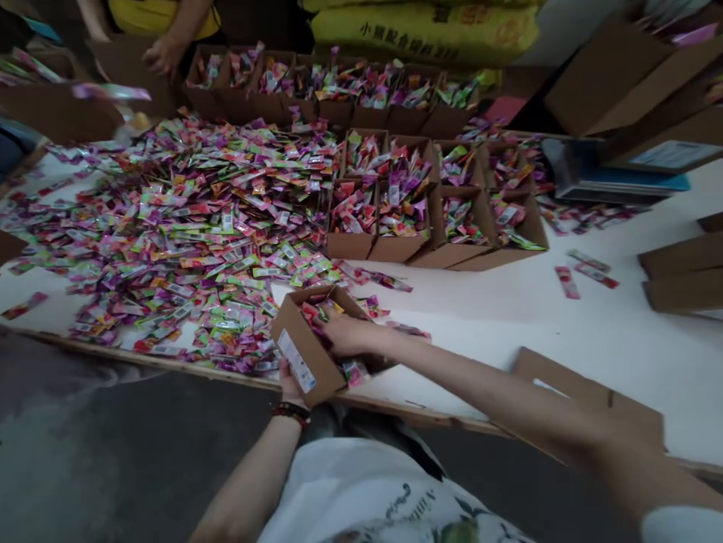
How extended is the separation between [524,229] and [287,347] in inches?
24.89

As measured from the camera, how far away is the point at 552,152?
911mm

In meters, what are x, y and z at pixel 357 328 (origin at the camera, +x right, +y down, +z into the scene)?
(-0.008, 0.098, 0.312)

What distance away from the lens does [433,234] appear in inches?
21.93

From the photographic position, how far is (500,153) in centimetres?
70.1

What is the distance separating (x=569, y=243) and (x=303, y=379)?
3.012 feet

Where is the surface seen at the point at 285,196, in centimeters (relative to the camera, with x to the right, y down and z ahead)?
(-21.5, -28.0, 63.3)

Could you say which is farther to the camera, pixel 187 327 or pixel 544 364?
pixel 544 364

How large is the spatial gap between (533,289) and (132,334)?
43.03 inches

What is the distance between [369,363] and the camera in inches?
13.03

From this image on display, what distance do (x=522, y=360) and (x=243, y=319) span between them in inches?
27.58

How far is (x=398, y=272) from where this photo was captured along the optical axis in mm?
701

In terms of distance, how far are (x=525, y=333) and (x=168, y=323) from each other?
36.05 inches

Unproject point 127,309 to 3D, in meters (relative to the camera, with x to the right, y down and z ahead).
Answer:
(-0.592, 0.128, 0.483)

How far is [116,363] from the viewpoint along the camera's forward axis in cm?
56.3

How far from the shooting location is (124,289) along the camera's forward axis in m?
0.504

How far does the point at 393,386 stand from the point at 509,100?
5.360ft

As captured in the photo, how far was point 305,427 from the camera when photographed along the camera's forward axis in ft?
1.279

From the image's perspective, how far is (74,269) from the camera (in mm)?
496
